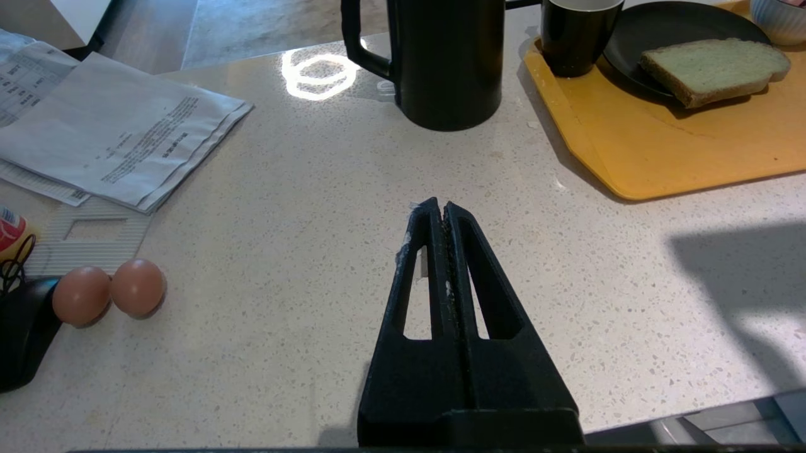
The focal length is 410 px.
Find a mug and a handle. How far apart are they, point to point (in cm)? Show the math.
Mug: pixel (577, 27), depth ≈ 48.0 cm
Handle: pixel (365, 58), depth ≈ 50.7 cm
Offset across the image ≈ 25.4 cm
Depth offset = 50.7 - 48.0 = 2.7 cm
Distance = √(offset across the image² + depth offset²) = √(25.4² + 2.7²) = 25.5 cm
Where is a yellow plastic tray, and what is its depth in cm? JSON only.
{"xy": [662, 150], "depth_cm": 46.0}
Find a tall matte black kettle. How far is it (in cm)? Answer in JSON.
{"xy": [446, 32], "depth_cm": 41.9}
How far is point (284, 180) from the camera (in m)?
0.51
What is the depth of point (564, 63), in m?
0.53
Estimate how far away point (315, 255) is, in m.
0.44
